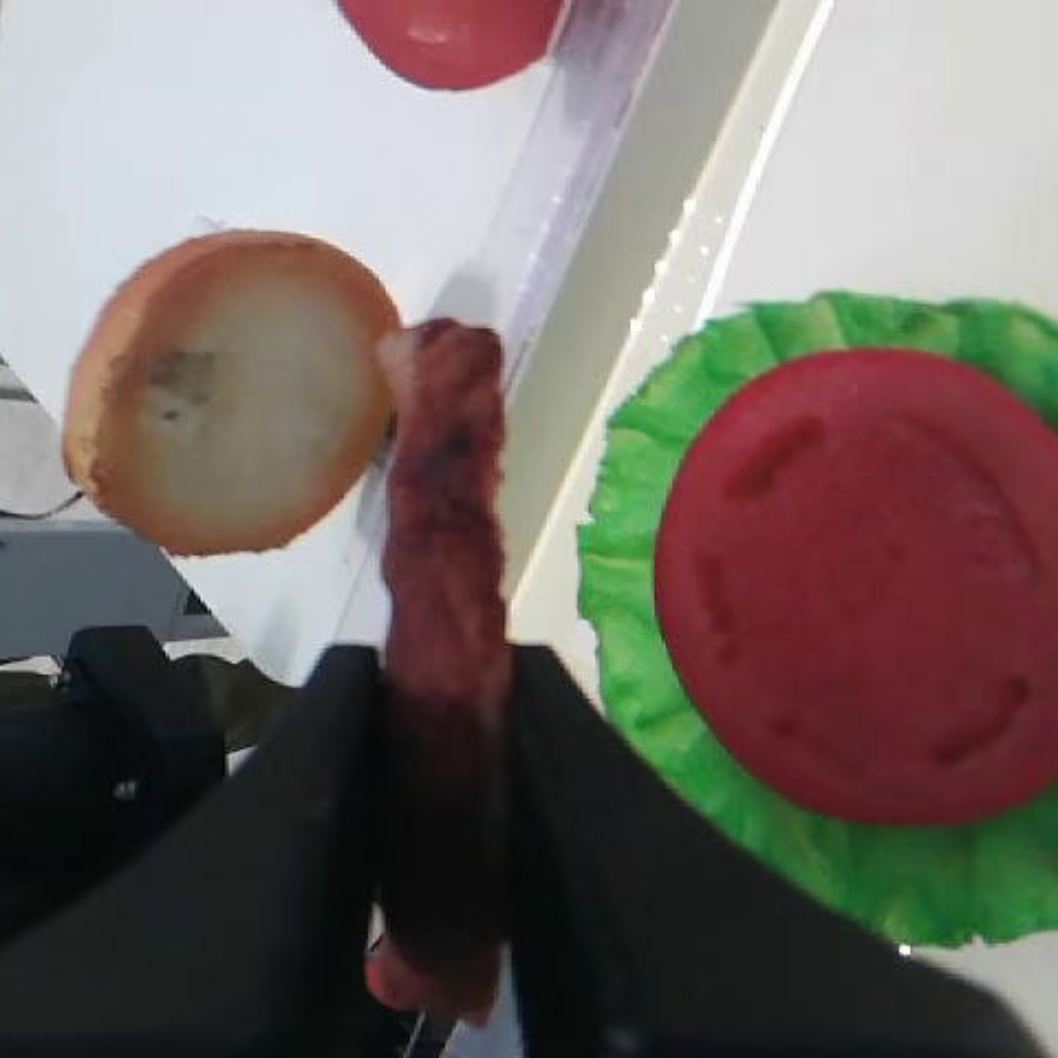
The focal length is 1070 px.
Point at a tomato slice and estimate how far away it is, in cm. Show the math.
Position in the image: (887, 574)
Endpoints: (884, 351), (884, 823)
Apparent size = 823 - 351 = 472 px
True size ~ 8.0 cm
Depth = focal length * true size / apparent size = 1070 * 8.0 / 472 = 18.1 cm
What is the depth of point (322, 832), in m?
0.080
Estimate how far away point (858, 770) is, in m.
0.188
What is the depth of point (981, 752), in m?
0.174
